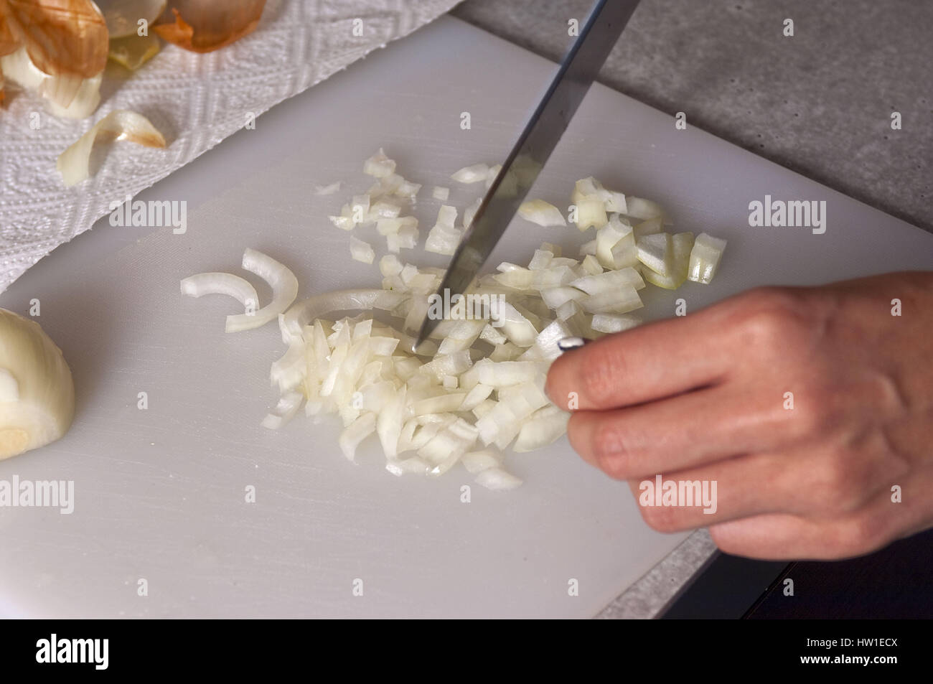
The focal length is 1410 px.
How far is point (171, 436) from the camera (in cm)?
42.9
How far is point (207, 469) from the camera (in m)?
0.422
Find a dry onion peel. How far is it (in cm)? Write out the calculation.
Position in the image: (106, 127)
Opposite edges: (57, 167), (148, 120)
Span in the image = sqrt((148 - 57)**2 + (167 - 120)**2) = 102 px
Real span ~ 3.7 cm
Depth = focal length * real span / span in the image = 1410 * 3.7 / 102 = 51.1 cm
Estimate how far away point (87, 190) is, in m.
0.491
